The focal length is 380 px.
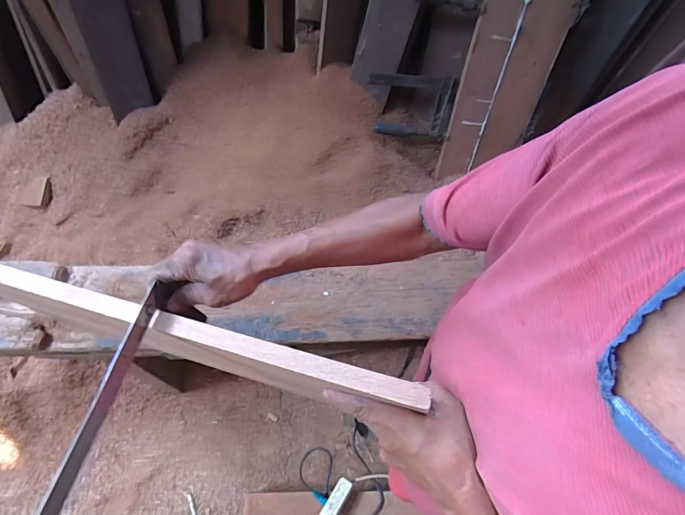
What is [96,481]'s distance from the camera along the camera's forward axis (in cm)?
124.5

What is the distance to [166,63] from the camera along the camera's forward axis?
104.1 centimetres

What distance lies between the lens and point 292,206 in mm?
1054

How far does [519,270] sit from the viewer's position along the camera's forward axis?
30.8 centimetres

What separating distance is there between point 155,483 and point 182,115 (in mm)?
1166

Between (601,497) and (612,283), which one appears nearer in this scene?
(601,497)

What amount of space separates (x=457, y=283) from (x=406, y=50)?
644mm

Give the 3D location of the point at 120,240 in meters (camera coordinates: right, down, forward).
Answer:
(-0.616, -0.046, 1.045)

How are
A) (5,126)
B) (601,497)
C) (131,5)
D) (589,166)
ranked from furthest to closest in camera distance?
(5,126), (131,5), (589,166), (601,497)

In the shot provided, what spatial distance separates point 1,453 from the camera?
1.224 metres

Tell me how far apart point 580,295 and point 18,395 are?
1.525 metres

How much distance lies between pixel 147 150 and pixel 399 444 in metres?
1.088

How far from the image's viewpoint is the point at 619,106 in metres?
0.239

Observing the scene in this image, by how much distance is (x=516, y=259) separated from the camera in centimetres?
31.4

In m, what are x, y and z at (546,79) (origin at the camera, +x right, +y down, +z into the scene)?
(0.546, -0.476, 1.012)

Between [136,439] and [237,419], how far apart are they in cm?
33.3

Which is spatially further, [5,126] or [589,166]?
[5,126]

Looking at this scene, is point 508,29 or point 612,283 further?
point 508,29

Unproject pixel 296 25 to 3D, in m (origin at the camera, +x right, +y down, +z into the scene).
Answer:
(-0.131, -0.653, 1.063)

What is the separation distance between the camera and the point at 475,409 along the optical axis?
1.170 feet

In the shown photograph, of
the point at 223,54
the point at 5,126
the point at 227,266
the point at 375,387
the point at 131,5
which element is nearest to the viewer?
the point at 375,387

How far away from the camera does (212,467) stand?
1.255 meters

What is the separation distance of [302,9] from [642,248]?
1.095 m
